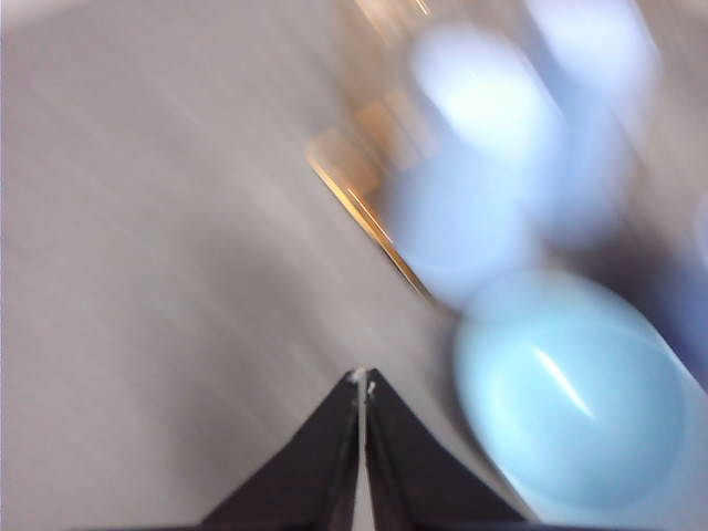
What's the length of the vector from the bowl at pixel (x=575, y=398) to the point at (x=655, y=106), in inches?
10.8 in
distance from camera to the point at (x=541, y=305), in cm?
30.4 cm
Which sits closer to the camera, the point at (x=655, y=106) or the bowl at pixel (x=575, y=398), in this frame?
the bowl at pixel (x=575, y=398)
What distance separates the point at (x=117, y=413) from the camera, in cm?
31.4 cm
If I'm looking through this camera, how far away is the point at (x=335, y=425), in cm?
9.4 cm
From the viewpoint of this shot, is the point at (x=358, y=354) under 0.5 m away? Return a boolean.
true
